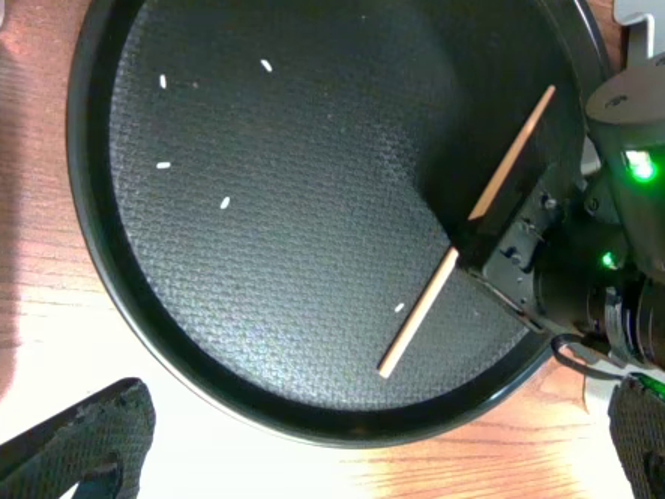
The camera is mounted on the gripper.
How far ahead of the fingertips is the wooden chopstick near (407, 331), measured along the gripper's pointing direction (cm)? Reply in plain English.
Approx. 18.8 cm.
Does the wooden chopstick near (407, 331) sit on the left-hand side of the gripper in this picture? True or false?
False
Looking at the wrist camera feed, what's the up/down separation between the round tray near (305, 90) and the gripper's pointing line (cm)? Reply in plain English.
Should be 1.9 cm up.
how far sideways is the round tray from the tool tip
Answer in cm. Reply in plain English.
Roughly 4.6 cm to the left.
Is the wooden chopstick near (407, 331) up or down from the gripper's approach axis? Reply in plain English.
Move the gripper down.
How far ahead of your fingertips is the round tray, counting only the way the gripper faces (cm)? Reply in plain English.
That'd be 22.3 cm.
